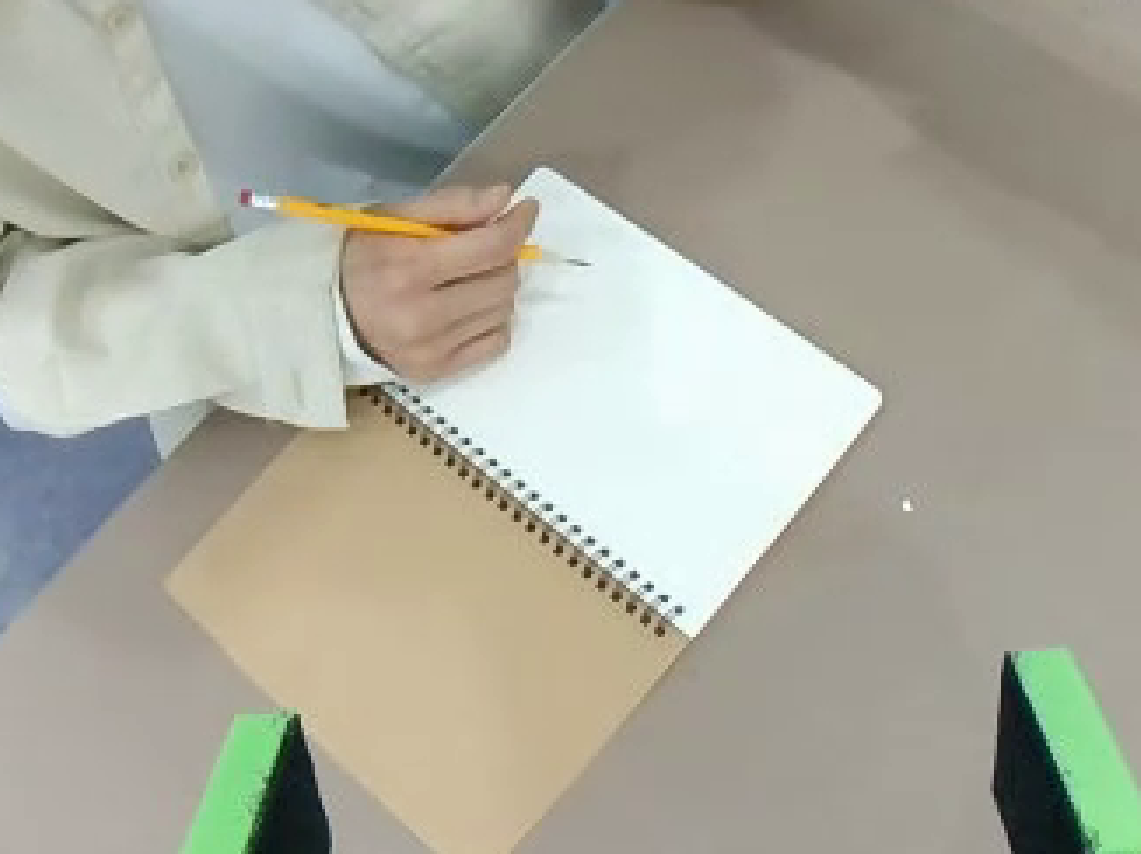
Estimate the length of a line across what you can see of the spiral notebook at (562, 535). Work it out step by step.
Real size ≈ 18.0 cm
Edges: (398, 387), (683, 645)
Size in the image = √((683 − 398)² + (645 − 387)²) = 384 px
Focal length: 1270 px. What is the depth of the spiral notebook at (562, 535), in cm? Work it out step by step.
Distance = focal length × real size ÷ size in the image = 1270 × 18.0 ÷ 384 = 59.5 cm
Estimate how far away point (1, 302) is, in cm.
58.3
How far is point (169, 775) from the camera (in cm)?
54.2
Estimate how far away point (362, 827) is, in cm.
51.8
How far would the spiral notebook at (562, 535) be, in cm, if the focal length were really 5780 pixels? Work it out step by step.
Distance = focal length × real size ÷ size in the image = 5780 × 18.0 ÷ 384 = 270.9 cm
